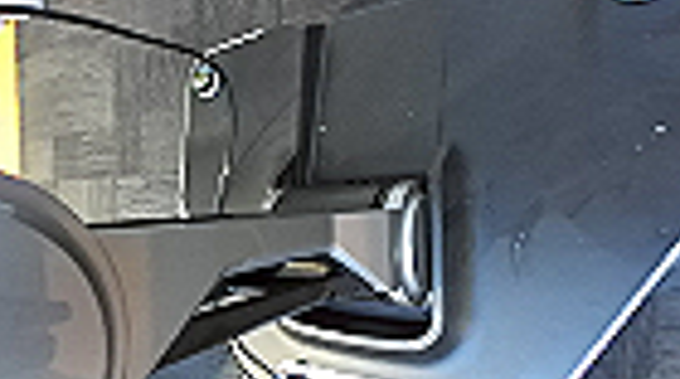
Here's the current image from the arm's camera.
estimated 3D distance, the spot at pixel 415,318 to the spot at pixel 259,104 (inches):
14.3
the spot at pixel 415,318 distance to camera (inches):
19.9
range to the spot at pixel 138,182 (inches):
45.7
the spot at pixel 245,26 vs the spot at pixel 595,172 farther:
spot at pixel 245,26
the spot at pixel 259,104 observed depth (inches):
24.4
